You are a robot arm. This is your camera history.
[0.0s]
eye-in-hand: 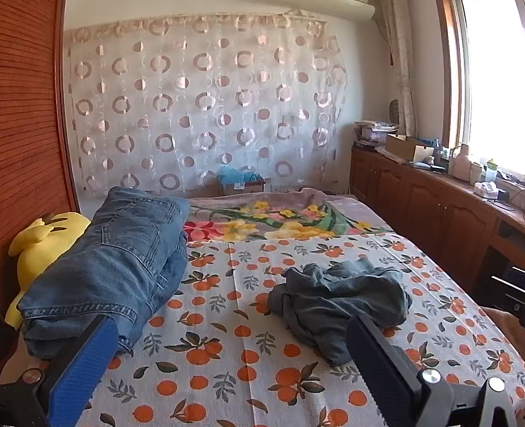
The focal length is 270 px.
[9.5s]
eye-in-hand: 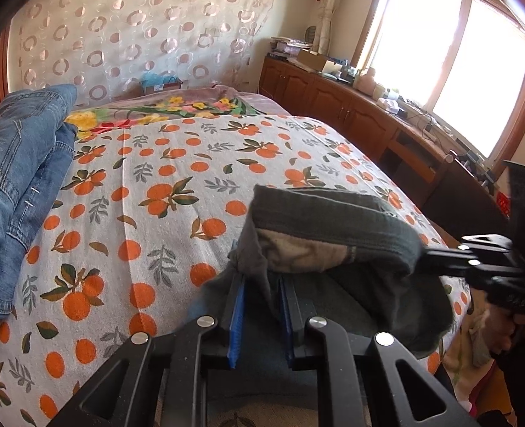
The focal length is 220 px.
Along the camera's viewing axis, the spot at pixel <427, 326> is 0.112 metres out.
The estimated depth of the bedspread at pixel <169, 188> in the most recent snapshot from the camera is 0.212 metres.
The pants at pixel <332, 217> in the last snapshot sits 0.123 metres from the camera.
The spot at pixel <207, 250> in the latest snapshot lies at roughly 0.174 metres from the camera.
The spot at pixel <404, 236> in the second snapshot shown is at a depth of 0.117 metres.
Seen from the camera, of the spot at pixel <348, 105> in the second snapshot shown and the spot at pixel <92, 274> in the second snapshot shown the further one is the spot at pixel <348, 105> in the second snapshot shown.
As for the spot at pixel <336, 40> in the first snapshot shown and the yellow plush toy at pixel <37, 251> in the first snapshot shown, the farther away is the spot at pixel <336, 40> in the first snapshot shown.
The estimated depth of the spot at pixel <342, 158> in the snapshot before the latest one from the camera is 2.336 metres.
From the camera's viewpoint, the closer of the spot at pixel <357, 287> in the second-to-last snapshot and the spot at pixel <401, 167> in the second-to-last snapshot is the spot at pixel <357, 287> in the second-to-last snapshot.
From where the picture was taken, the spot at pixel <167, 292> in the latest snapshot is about 0.141 metres away.
